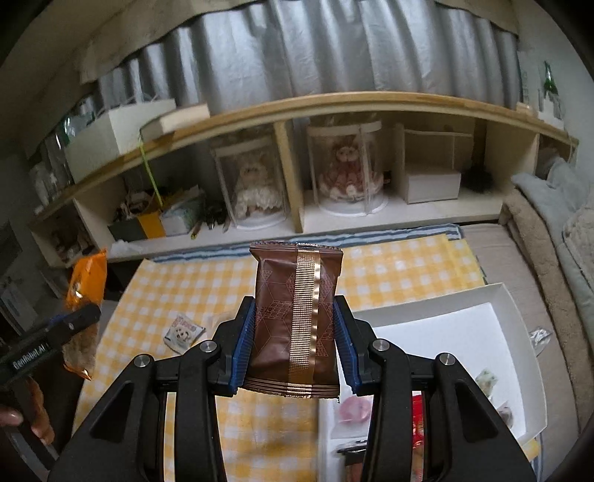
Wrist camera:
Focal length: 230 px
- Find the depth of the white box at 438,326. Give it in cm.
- 28.2 centimeters
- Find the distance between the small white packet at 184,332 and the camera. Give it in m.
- 0.325 meters
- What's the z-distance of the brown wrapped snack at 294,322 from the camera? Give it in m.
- 0.103 meters
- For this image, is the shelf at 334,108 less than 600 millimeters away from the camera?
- yes
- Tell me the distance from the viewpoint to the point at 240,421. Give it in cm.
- 23.2 centimeters
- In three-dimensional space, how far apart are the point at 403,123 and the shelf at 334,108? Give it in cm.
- 25.8 centimeters
